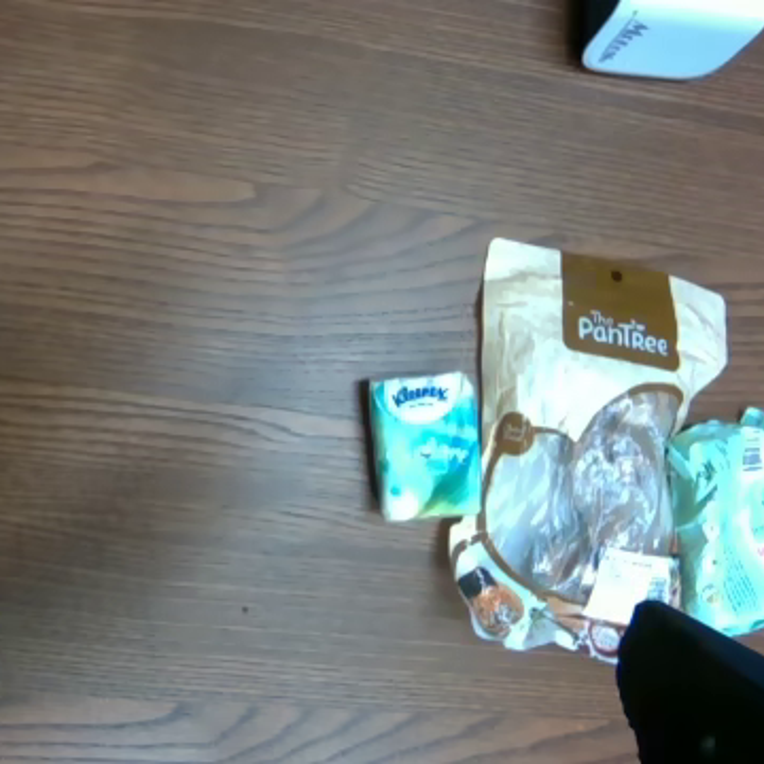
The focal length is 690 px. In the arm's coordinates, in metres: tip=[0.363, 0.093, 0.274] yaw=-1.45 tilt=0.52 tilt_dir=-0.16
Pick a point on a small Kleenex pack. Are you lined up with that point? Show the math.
Small Kleenex pack: at (425, 446)
Going straight down, the gripper lands at: (211, 469)
Error right in the picture ~ 0.109 m
Error up in the picture ~ 0.014 m
Picture right, in the arm's axes = (cos(yaw), sin(yaw)) = (cos(-1.45), sin(-1.45)) = (0.121, -0.993)
Picture up, in the arm's axes = (-sin(yaw), cos(yaw)) = (0.993, 0.121)
Move = error right * picture right + error up * picture up = 0.109 * (0.121, -0.993) + 0.014 * (0.993, 0.121) = (0.027, -0.107) m
Target = tip + move = (0.363, 0.093) + (0.027, -0.107) = (0.390, -0.014) m
Length of the move = sqrt(0.027**2 + (-0.107)**2) = 0.110 m
Lined up (within 0.02 m)? 0.110 >= 0.02, so no
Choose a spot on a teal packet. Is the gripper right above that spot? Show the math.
Teal packet: at (733, 552)
Going straight down, the gripper lands at: (211, 469)
Error right in the picture ~ 0.295 m
Error up in the picture ~ -0.047 m
Picture right, in the arm's axes = (cos(yaw), sin(yaw)) = (cos(-1.45), sin(-1.45)) = (0.121, -0.993)
Picture up, in the arm's axes = (-sin(yaw), cos(yaw)) = (0.993, 0.121)
Move = error right * picture right + error up * picture up = 0.295 * (0.121, -0.993) + (-0.047) * (0.993, 0.121) = (-0.011, -0.299) m
Target = tip + move = (0.363, 0.093) + (-0.011, -0.299) = (0.352, -0.206) m
Length of the move = sqrt((-0.011)**2 + (-0.299)**2) = 0.299 m
Lined up (within 0.02 m)? 0.299 >= 0.02, so no
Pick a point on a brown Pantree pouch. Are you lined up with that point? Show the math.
Brown Pantree pouch: at (605, 340)
Going straight down, the gripper lands at: (211, 469)
Error right in the picture ~ 0.213 m
Error up in the picture ~ 0.072 m
Picture right, in the arm's axes = (cos(yaw), sin(yaw)) = (cos(-1.45), sin(-1.45)) = (0.121, -0.993)
Picture up, in the arm's axes = (-sin(yaw), cos(yaw)) = (0.993, 0.121)
Move = error right * picture right + error up * picture up = 0.213 * (0.121, -0.993) + 0.072 * (0.993, 0.121) = (0.097, -0.203) m
Target = tip + move = (0.363, 0.093) + (0.097, -0.203) = (0.460, -0.110) m
Length of the move = sqrt(0.097**2 + (-0.203)**2) = 0.225 m
Lined up (within 0.02 m)? 0.225 >= 0.02, so no
